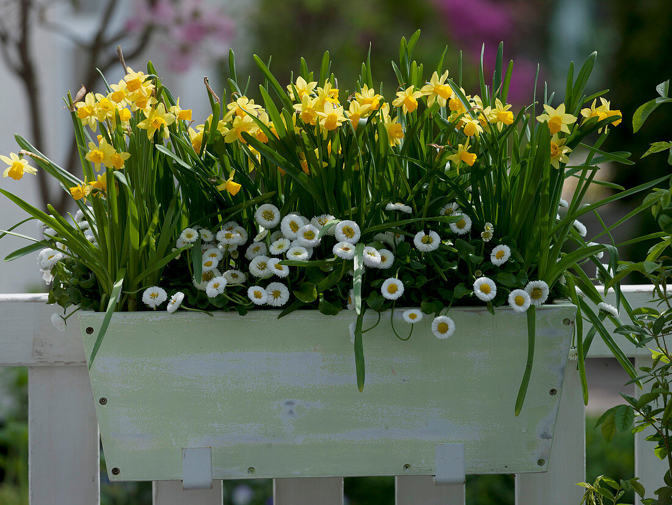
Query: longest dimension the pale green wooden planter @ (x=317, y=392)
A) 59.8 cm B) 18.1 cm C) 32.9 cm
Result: A) 59.8 cm
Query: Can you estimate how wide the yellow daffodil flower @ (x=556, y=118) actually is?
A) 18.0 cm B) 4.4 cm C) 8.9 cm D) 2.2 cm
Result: B) 4.4 cm
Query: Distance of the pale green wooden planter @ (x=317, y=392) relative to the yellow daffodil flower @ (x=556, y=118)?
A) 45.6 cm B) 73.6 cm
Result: A) 45.6 cm
